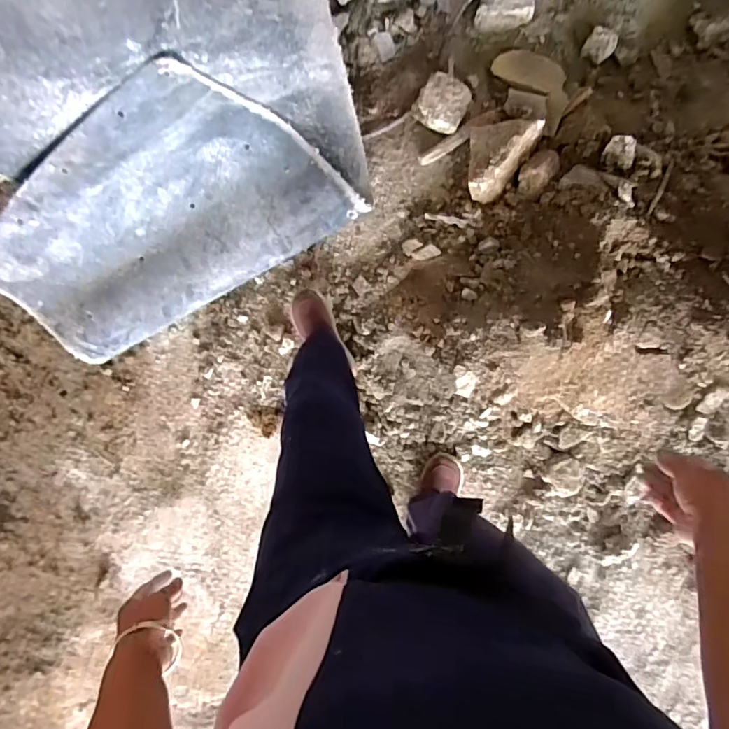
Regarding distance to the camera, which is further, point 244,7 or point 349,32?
point 349,32

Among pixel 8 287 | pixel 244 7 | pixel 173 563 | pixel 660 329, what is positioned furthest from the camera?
pixel 173 563

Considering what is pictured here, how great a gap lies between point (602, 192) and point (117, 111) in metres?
0.993

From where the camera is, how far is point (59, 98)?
35.39 inches

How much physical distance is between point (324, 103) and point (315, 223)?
25.5cm

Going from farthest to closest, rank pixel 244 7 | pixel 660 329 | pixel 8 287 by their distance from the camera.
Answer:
pixel 8 287 > pixel 660 329 > pixel 244 7

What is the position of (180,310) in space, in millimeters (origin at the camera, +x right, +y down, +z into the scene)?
(-439, -129, 1207)

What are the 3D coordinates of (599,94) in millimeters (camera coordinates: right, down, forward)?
(590, -679, 1274)

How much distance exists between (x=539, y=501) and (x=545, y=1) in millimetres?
1246

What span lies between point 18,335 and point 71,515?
1.677ft

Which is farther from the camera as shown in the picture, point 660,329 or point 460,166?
point 460,166

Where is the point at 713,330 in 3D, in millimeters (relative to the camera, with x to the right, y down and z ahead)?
(709, -69, 1029)

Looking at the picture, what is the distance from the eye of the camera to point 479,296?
1172 mm

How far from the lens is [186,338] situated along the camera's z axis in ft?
4.333

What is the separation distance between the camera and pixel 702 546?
1.526 feet

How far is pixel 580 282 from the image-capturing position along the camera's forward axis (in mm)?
1076

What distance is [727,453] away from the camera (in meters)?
1.103

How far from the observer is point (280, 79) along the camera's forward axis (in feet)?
3.147

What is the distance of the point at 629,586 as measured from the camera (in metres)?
1.262

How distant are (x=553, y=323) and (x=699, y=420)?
1.294 ft

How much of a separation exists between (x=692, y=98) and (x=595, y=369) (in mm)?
712

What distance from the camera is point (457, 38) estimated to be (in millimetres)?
1268
